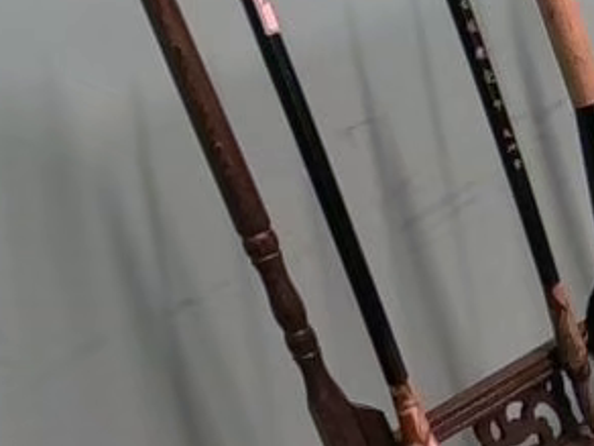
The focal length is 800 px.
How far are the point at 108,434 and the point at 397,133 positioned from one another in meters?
0.287

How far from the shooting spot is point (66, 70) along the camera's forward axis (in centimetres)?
49.9

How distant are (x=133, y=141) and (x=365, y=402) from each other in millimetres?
244

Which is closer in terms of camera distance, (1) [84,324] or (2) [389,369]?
(2) [389,369]

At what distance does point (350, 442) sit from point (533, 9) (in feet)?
1.284

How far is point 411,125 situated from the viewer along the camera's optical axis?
0.581m

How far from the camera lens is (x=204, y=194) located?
53.0 cm

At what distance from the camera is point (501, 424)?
0.441m

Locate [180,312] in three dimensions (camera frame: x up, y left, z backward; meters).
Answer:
(-0.060, 0.078, -0.527)

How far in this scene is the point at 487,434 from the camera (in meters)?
0.435

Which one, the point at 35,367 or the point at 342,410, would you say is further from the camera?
the point at 35,367

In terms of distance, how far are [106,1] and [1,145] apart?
11.2 centimetres

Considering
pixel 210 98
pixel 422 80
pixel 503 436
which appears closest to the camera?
pixel 210 98

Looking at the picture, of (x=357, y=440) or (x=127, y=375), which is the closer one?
(x=357, y=440)

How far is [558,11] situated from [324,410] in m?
0.243

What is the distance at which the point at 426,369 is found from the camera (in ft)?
1.946

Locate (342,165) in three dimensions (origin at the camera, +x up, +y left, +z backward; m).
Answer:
(0.039, -0.031, -0.562)

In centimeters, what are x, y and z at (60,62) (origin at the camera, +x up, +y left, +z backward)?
(9.9, 14.7, -49.8)

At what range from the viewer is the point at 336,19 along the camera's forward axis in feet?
1.828

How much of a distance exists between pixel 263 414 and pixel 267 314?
0.070 m

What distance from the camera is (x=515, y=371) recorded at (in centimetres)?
45.1

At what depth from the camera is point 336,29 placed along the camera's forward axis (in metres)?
0.557

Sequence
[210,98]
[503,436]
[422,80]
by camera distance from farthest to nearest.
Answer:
[422,80], [503,436], [210,98]
